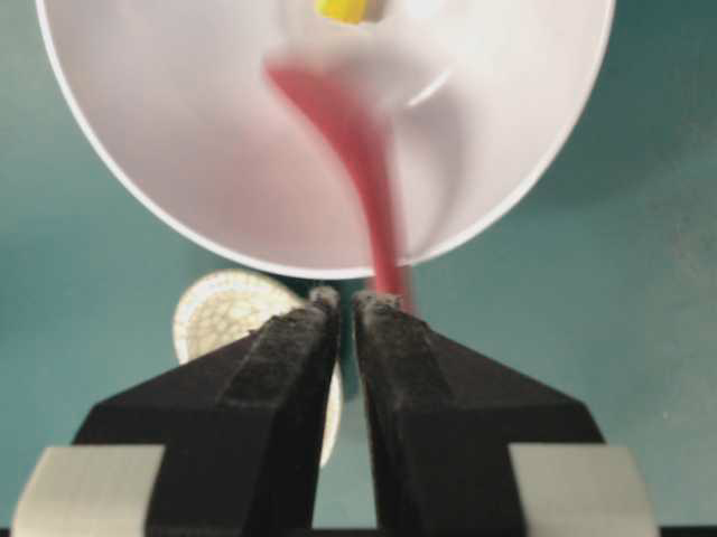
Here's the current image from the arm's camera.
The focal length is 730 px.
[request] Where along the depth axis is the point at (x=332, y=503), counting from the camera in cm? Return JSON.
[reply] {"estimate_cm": 34.1}
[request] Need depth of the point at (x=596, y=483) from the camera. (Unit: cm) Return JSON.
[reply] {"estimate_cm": 7.4}
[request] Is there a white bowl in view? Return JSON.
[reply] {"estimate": true}
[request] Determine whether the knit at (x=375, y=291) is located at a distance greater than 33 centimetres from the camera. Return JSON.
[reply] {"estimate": null}
